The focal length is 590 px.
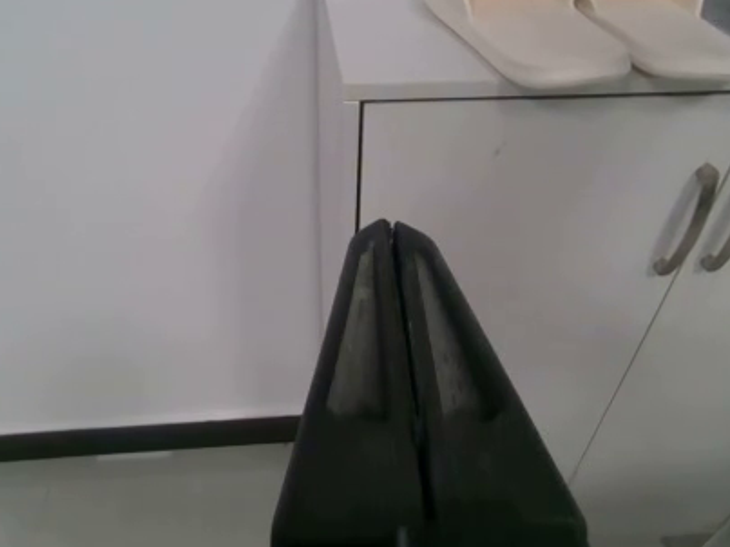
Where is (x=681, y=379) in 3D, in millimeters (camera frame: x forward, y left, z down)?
(508, -268, 89)

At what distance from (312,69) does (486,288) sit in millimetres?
262

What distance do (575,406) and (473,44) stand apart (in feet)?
1.092

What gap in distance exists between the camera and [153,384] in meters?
0.813

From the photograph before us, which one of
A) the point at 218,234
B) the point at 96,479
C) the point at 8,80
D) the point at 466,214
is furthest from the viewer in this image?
the point at 96,479

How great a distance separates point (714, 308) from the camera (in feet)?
1.465

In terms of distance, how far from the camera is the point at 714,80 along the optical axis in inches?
12.15

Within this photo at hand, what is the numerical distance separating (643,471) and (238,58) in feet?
1.867

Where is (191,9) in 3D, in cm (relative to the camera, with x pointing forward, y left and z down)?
(47.5, 14.2, -21.6)

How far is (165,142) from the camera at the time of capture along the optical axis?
0.555 m

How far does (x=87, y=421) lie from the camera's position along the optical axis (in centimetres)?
85.4

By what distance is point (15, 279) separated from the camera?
2.130 ft

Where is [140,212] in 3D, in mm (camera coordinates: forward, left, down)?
(607, 234, -63)

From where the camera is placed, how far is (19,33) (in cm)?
46.9

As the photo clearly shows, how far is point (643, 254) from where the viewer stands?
0.395 meters

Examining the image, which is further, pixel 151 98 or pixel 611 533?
pixel 611 533

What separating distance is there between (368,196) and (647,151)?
0.160m

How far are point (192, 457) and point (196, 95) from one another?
0.585 metres

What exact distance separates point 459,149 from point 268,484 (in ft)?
2.277

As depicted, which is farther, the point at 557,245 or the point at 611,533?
the point at 611,533

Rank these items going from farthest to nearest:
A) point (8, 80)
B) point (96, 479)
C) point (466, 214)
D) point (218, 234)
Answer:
1. point (96, 479)
2. point (218, 234)
3. point (8, 80)
4. point (466, 214)

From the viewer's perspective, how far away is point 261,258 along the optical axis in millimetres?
671

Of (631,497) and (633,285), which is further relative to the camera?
(631,497)
